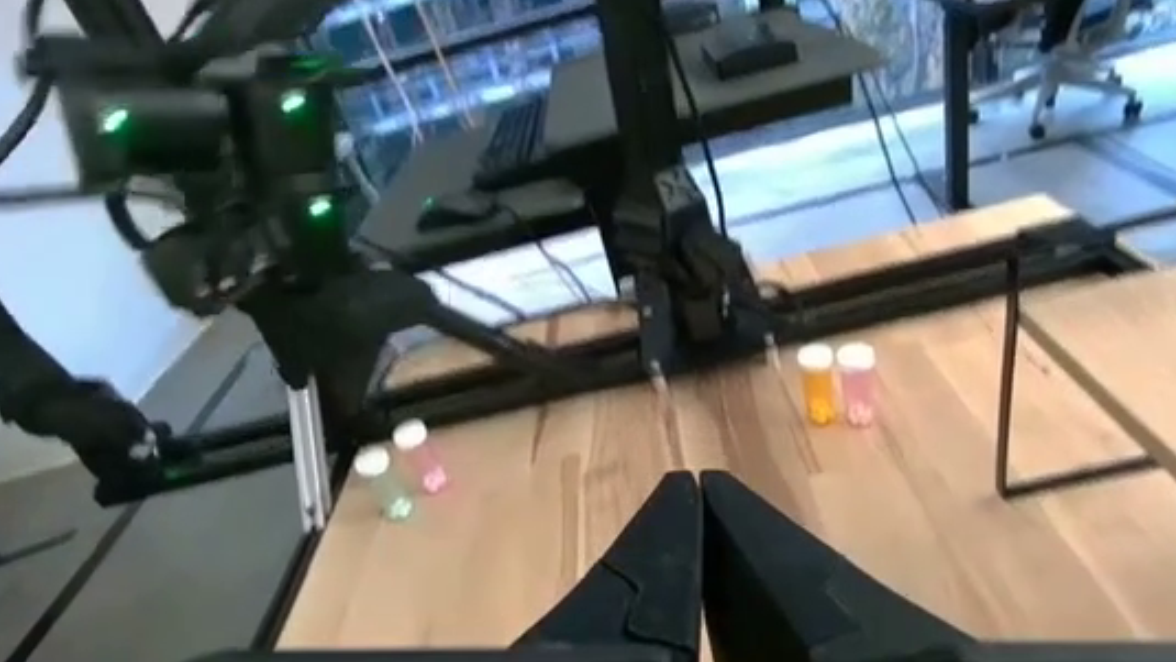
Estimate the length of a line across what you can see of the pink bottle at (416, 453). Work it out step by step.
Actual span ≈ 6.7 cm
Edges: (403, 422), (434, 493)
Apparent span = √((434 - 403)² + (493 - 422)²) = 77 px
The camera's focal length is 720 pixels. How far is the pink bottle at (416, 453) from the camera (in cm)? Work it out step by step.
Distance from the camera = focal length · actual span / apparent span = 720 · 6.7 / 77 = 62.6 cm
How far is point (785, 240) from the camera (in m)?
2.713
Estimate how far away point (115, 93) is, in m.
0.330
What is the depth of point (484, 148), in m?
1.188
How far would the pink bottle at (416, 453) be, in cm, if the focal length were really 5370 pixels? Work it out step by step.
Distance from the camera = focal length · actual span / apparent span = 5370 · 6.7 / 77 = 467.3 cm
